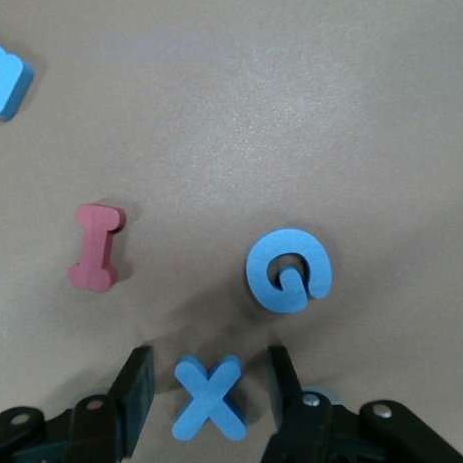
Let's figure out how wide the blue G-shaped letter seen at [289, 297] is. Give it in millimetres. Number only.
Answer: 31
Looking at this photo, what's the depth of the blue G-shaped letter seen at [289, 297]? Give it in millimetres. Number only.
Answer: 145
